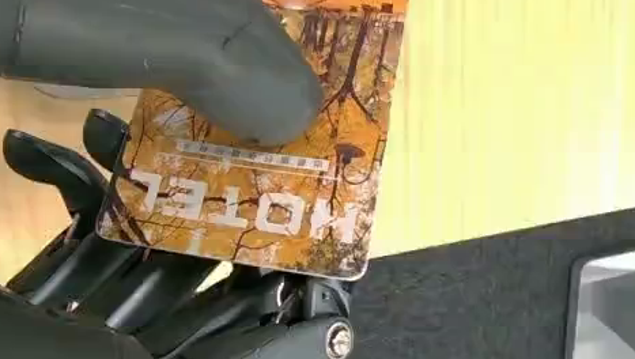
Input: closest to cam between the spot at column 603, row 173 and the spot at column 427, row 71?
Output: the spot at column 427, row 71
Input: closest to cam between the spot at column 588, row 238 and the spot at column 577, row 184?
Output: the spot at column 577, row 184
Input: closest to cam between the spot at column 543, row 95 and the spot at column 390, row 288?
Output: the spot at column 543, row 95
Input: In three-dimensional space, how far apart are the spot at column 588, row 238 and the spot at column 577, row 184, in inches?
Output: 51 inches
